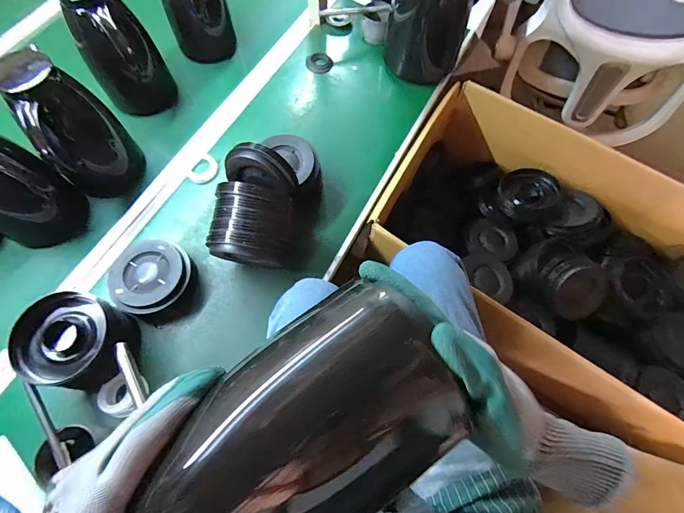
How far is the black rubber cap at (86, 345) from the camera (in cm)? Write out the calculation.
Edges: (7, 344), (141, 343)
Real size ≈ 19.0 cm
Size in pixels = √((141 - 7)² + (344 - 343)²) = 134 px
Focal length ≈ 360 px
Depth = focal length · real size / size in pixels = 360 · 19.0 / 134 = 51.0 cm
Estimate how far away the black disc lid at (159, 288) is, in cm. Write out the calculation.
Edges: (106, 281), (199, 281)
Real size ≈ 14.7 cm
Size in pixels = 199 - 106 = 93 px
Depth = focal length · real size / size in pixels = 360 · 14.7 / 93 = 56.9 cm
